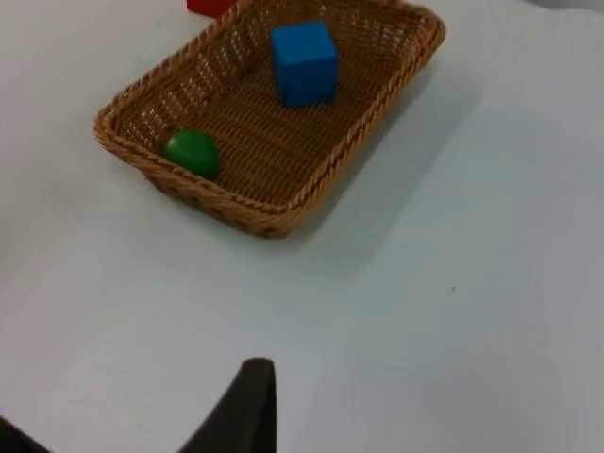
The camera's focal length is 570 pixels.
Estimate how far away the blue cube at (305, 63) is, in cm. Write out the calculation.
Actual span: about 5.8 cm
Edges: (272, 67), (337, 60)
Apparent span = sqrt((337 - 272)^2 + (67 - 60)^2) = 65 px
Depth = focal length * actual span / apparent span = 570 * 5.8 / 65 = 50.9 cm
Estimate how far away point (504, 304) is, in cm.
43.9
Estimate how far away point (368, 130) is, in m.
0.455
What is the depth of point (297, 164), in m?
0.494
